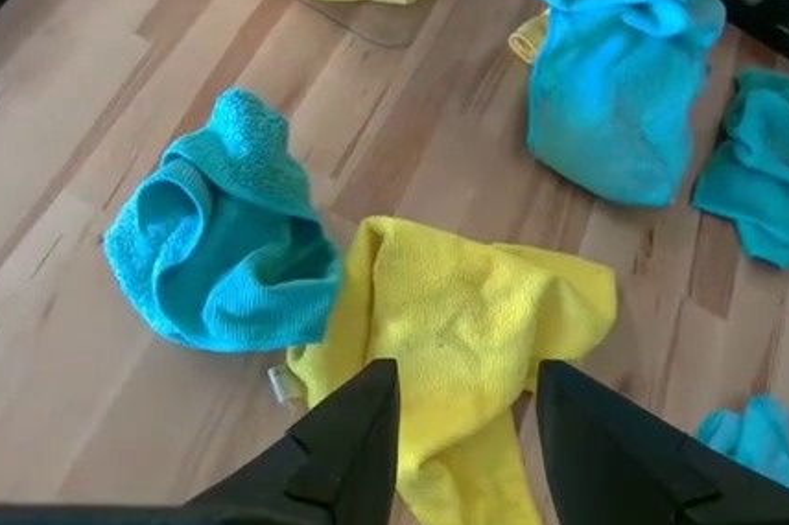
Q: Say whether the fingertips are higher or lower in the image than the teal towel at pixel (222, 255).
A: Lower.
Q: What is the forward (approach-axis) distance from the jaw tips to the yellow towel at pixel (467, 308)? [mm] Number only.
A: 223
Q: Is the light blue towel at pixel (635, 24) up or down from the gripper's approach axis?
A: up
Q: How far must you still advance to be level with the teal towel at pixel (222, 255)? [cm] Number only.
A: 19.3
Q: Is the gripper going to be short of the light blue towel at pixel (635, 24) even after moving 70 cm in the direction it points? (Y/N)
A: N.
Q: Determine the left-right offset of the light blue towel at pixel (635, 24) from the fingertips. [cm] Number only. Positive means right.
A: 14.9
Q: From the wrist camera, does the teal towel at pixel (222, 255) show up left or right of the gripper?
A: left
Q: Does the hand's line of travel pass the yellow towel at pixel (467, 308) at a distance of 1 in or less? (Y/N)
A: N.
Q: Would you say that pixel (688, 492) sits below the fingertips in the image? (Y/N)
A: Y.
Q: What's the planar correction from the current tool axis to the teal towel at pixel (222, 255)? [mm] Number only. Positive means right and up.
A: (-112, -32)
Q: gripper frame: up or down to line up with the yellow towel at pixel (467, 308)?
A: down
